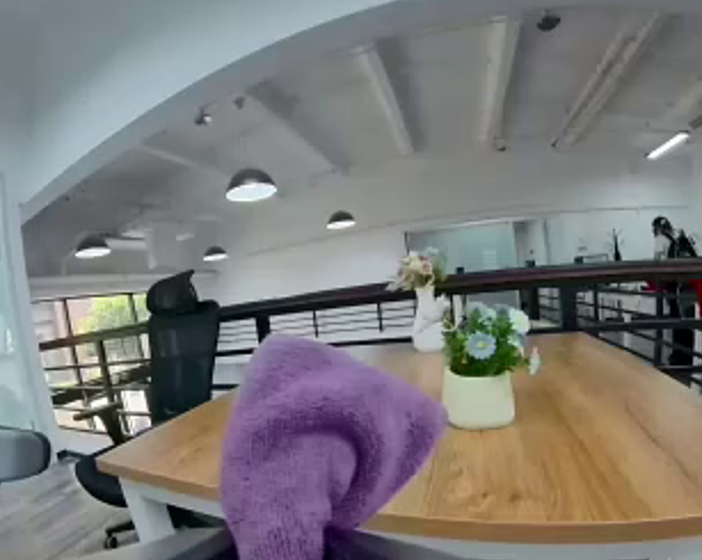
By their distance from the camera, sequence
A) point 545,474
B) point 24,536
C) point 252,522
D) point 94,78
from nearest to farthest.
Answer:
point 252,522
point 545,474
point 24,536
point 94,78

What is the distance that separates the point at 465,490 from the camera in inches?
12.85

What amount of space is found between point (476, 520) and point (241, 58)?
74.76 inches

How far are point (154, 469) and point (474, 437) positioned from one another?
46.8cm

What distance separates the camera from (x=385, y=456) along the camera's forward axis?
0.10 meters

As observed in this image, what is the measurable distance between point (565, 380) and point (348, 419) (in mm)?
718

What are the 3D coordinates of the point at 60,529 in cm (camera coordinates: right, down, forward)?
(-155.7, 130.3, 113.1)

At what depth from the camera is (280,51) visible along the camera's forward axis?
1.53 meters

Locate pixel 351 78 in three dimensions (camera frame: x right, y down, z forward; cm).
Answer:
(6.1, -235.4, 395.9)

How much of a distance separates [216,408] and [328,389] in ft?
2.27

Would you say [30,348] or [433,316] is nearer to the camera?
[433,316]

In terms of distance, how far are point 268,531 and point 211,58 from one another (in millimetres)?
2014

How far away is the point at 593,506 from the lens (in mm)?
268

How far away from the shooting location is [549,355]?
0.85 meters

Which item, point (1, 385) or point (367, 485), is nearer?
point (367, 485)

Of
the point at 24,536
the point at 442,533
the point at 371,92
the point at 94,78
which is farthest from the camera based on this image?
the point at 371,92

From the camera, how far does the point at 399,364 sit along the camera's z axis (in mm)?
928

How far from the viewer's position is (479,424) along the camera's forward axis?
0.47 meters

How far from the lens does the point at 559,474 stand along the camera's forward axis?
0.33m

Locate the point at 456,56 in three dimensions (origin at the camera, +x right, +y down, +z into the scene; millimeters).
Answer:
(1202, -2478, 3666)

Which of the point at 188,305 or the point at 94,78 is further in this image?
the point at 94,78

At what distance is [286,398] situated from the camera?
98 mm

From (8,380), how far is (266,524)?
3.26m
